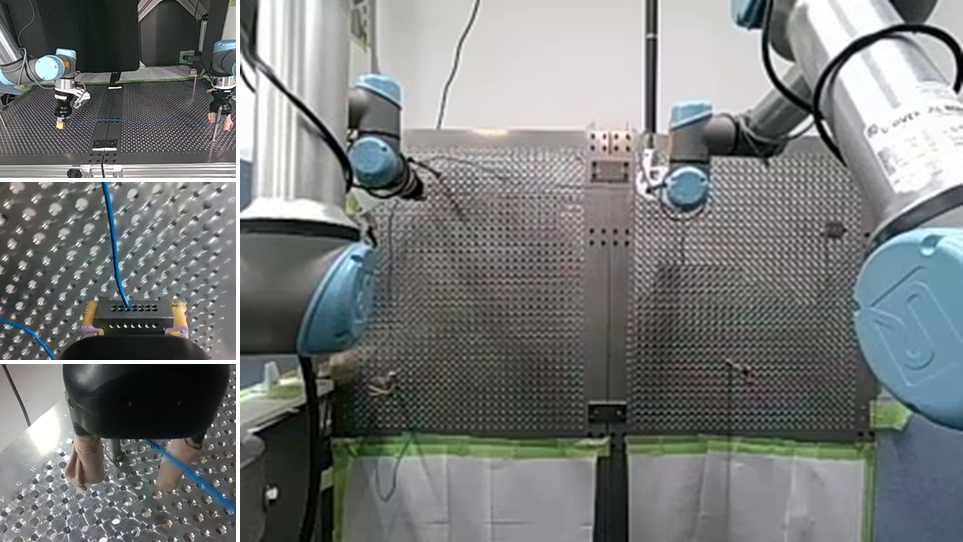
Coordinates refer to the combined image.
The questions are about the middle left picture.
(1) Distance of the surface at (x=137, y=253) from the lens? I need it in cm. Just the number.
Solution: 19.9
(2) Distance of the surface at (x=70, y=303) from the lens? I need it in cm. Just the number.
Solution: 21.8
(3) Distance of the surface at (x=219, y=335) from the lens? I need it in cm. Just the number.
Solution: 26.9
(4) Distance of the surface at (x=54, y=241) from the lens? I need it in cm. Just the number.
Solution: 18.5
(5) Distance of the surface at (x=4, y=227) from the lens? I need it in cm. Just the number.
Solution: 17.5
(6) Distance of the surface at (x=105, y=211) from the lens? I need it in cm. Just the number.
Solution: 17.7
